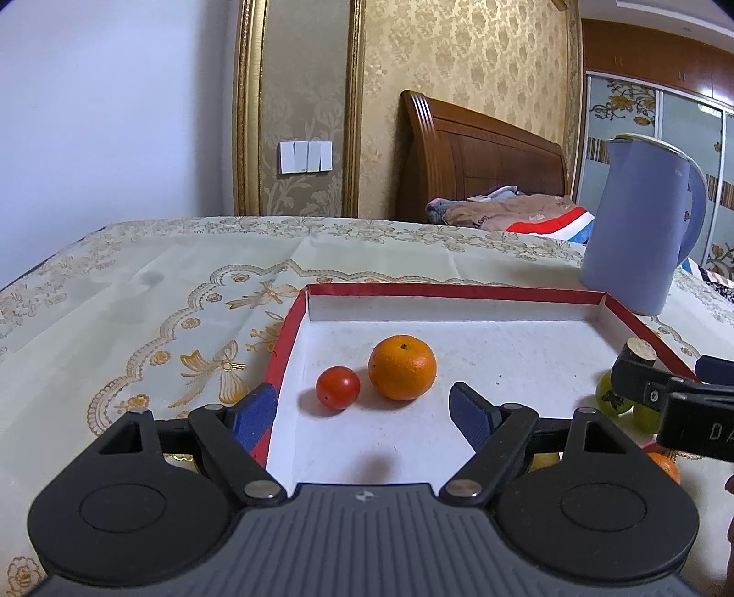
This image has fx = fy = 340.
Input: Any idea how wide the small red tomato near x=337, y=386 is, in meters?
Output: approx. 0.026 meters
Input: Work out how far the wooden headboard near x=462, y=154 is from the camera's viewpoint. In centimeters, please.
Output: approx. 127.3 centimeters
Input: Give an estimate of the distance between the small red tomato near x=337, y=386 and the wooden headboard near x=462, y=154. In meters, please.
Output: approx. 1.333 meters
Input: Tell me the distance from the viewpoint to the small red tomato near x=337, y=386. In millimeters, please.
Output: approx. 197 millimeters
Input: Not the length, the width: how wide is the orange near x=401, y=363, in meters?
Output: approx. 0.042 meters
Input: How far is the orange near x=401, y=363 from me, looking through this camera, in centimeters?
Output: approx. 20.3 centimeters
